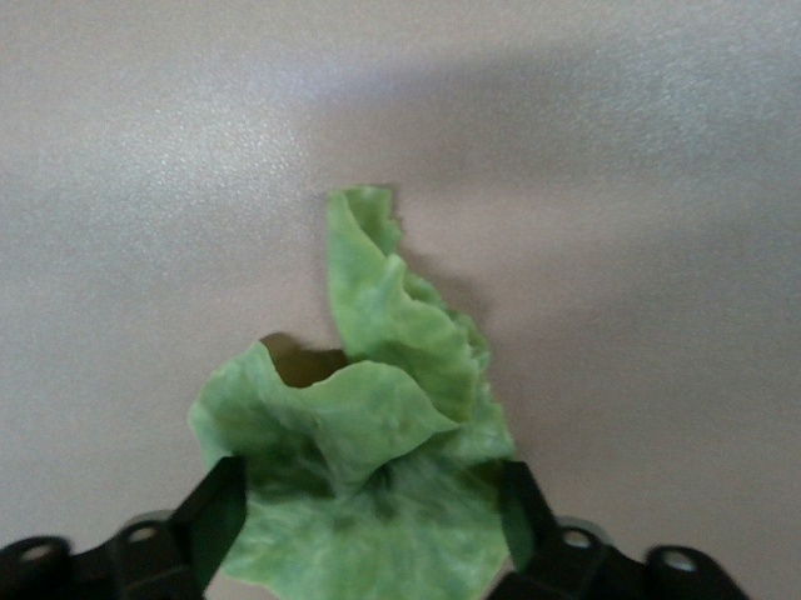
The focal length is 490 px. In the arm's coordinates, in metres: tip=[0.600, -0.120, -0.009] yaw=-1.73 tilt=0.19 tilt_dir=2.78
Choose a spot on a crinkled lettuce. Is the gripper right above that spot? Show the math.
Crinkled lettuce: at (377, 413)
Where the gripper would land: (374, 488)
Gap right in the image ≈ 0.006 m
Gap up in the image ≈ 0.046 m
Image right, in the arm's axes = (cos(yaw), sin(yaw)) = (cos(-1.73), sin(-1.73)) = (-0.159, -0.987)
Image up, in the arm's axes = (-sin(yaw), cos(yaw)) = (0.987, -0.159)
Move = gap right × image right + gap up × image up = 0.006 × (-0.159, -0.987) + 0.046 × (0.987, -0.159) = (0.044, -0.013) m
Goal = tip + move = (0.600, -0.120) + (0.044, -0.013) = (0.644, -0.133) m
Length of the move = √(0.044² + (-0.013)²) = 0.046 m
Lined up (within 0.02 m)? 0.046 ≥ 0.02, so no
